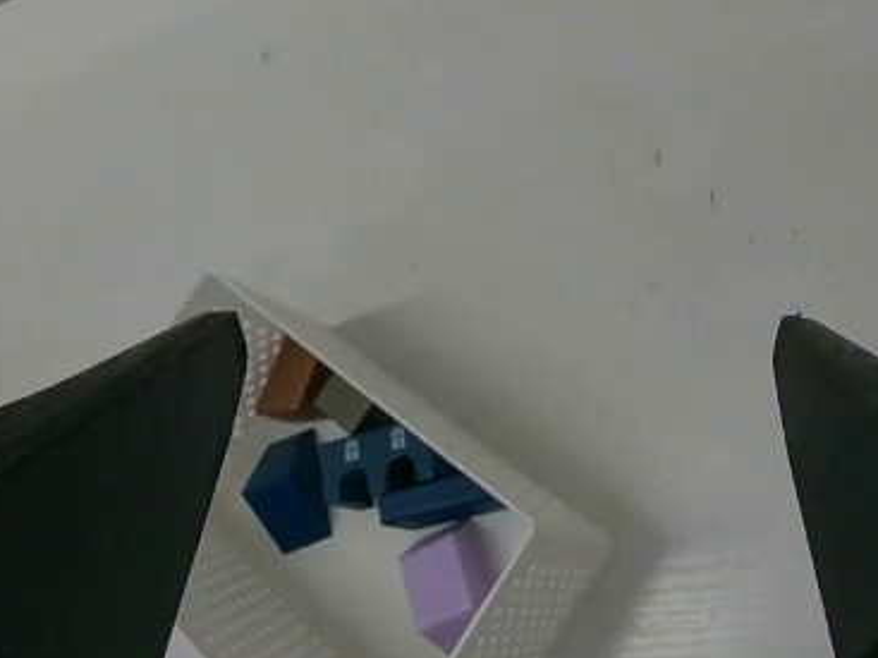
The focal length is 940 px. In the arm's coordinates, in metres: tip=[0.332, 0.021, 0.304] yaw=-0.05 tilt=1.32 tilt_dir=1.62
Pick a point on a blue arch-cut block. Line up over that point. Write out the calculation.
Blue arch-cut block: pixel (415, 479)
Going straight down, the gripper lands at: (788, 532)
Offset right in the image ≈ -0.166 m
Offset up in the image ≈ 0.028 m
Image right, in the arm's axes = (cos(yaw), sin(yaw)) = (cos(-0.05), sin(-0.05)) = (0.999, -0.050)
Image up, in the arm's axes = (-sin(yaw), cos(yaw)) = (0.050, 0.999)
Move = offset right × image right + offset up × image up = -0.166 × (0.999, -0.050) + 0.028 × (0.050, 0.999) = (-0.164, 0.036) m
New position = tip + move = (0.332, 0.021) + (-0.164, 0.036) = (0.168, 0.057) m
Distance to move = √((-0.164)² + 0.036²) = 0.168 m
Lined up before moving (within 0.02 m)? 0.168 ≥ 0.02, so no
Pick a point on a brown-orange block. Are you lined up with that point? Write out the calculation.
Brown-orange block: pixel (297, 379)
Going straight down, the gripper lands at: (788, 532)
Offset right in the image ≈ -0.225 m
Offset up in the image ≈ 0.077 m
Image right, in the arm's axes = (cos(yaw), sin(yaw)) = (cos(-0.05), sin(-0.05)) = (0.999, -0.050)
Image up, in the arm's axes = (-sin(yaw), cos(yaw)) = (0.050, 0.999)
Move = offset right × image right + offset up × image up = -0.225 × (0.999, -0.050) + 0.077 × (0.050, 0.999) = (-0.221, 0.088) m
New position = tip + move = (0.332, 0.021) + (-0.221, 0.088) = (0.111, 0.109) m
Distance to move = √((-0.221)² + 0.088²) = 0.238 m
Lined up (within 0.02 m)? 0.238 ≥ 0.02, so no
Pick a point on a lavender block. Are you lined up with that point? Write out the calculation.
Lavender block: pixel (448, 582)
Going straight down, the gripper lands at: (788, 532)
Offset right in the image ≈ -0.143 m
Offset up in the image ≈ -0.018 m
Image right, in the arm's axes = (cos(yaw), sin(yaw)) = (cos(-0.05), sin(-0.05)) = (0.999, -0.050)
Image up, in the arm's axes = (-sin(yaw), cos(yaw)) = (0.050, 0.999)
Move = offset right × image right + offset up × image up = -0.143 × (0.999, -0.050) + (-0.018) × (0.050, 0.999) = (-0.144, -0.011) m
New position = tip + move = (0.332, 0.021) + (-0.144, -0.011) = (0.188, 0.010) m
Distance to move = √((-0.144)² + (-0.011)²) = 0.144 m
Lined up (within 0.02 m)? 0.144 ≥ 0.02, so no
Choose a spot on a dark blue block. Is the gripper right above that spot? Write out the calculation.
Dark blue block: pixel (283, 491)
Going straight down, the gripper lands at: (788, 532)
Offset right in the image ≈ -0.232 m
Offset up in the image ≈ 0.024 m
Image right, in the arm's axes = (cos(yaw), sin(yaw)) = (cos(-0.05), sin(-0.05)) = (0.999, -0.050)
Image up, in the arm's axes = (-sin(yaw), cos(yaw)) = (0.050, 0.999)
Move = offset right × image right + offset up × image up = -0.232 × (0.999, -0.050) + 0.024 × (0.050, 0.999) = (-0.231, 0.036) m
New position = tip + move = (0.332, 0.021) + (-0.231, 0.036) = (0.101, 0.057) m
Distance to move = √((-0.231)² + 0.036²) = 0.234 m
Lined up (within 0.02 m)? 0.234 ≥ 0.02, so no
